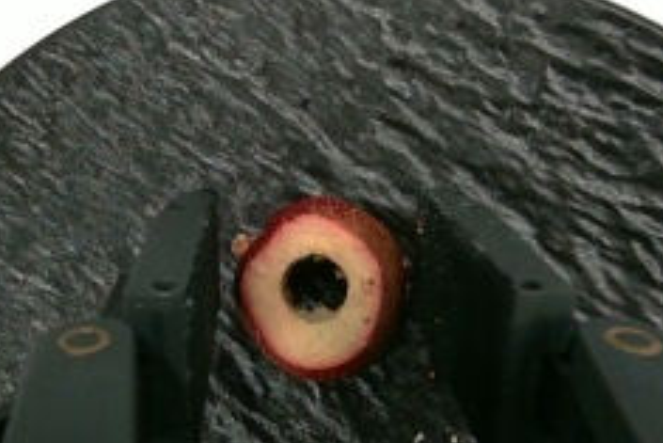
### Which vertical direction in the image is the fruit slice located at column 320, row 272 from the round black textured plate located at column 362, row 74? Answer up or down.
down

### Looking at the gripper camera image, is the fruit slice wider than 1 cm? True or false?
true

